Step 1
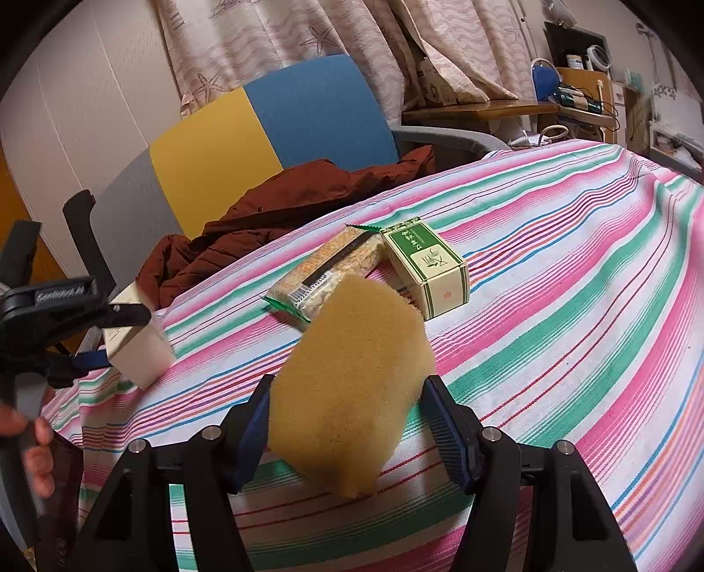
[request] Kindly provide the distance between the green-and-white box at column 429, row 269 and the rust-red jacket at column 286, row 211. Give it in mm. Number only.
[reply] 301
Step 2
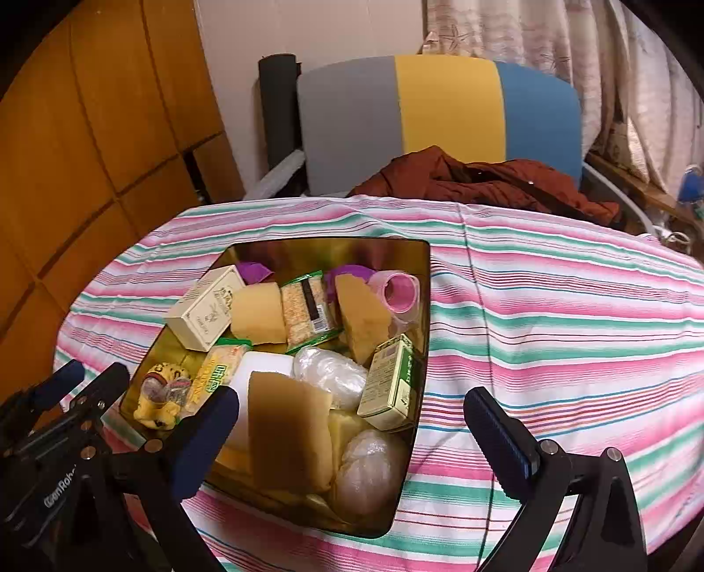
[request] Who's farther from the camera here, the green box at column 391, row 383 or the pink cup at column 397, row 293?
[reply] pink cup
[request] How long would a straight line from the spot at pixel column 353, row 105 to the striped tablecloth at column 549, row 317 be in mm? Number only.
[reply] 913
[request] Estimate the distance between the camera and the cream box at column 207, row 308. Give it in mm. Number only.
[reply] 259
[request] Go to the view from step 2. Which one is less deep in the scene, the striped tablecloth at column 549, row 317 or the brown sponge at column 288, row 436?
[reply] brown sponge
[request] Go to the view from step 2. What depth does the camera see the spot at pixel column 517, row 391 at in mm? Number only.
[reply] 202
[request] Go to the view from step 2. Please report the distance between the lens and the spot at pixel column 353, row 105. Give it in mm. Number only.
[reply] 759
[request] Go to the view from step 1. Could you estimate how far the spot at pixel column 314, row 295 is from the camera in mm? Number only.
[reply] 177
